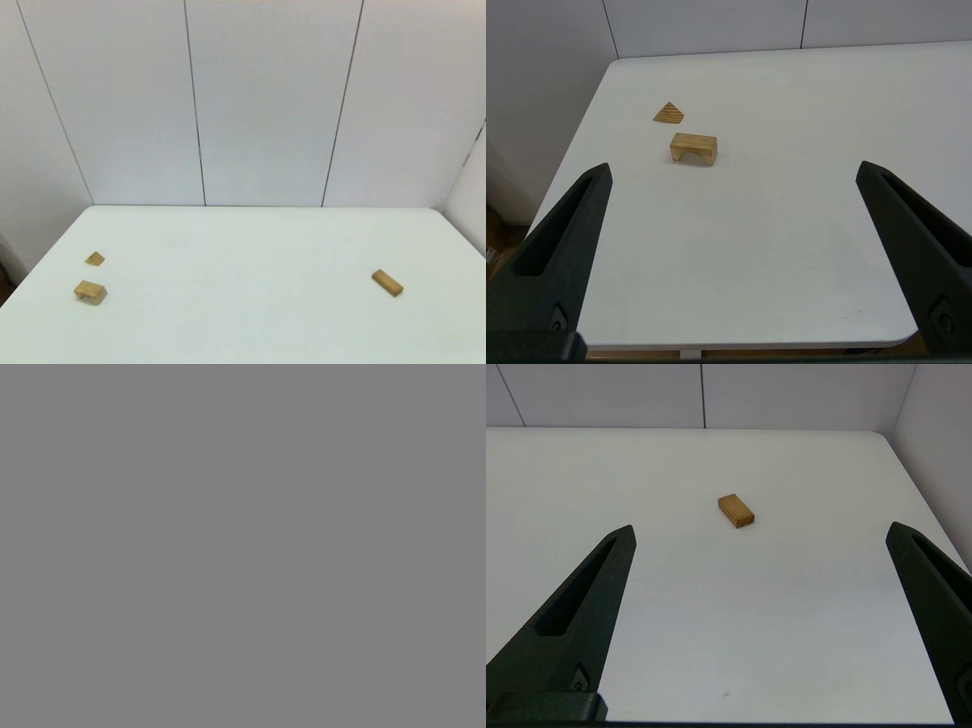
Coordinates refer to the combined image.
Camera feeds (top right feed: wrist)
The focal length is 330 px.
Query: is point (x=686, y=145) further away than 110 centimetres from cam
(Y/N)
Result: N
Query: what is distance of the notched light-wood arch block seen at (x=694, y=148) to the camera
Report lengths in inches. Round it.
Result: Close to 18 inches.
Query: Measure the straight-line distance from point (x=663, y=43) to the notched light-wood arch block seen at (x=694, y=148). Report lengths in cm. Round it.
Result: That's roughly 37 centimetres.
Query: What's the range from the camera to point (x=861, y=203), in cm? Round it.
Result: That's 41 centimetres.
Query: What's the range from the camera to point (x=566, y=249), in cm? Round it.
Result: It's about 8 centimetres away.
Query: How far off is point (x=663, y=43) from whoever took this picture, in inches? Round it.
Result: I'd say 28 inches.
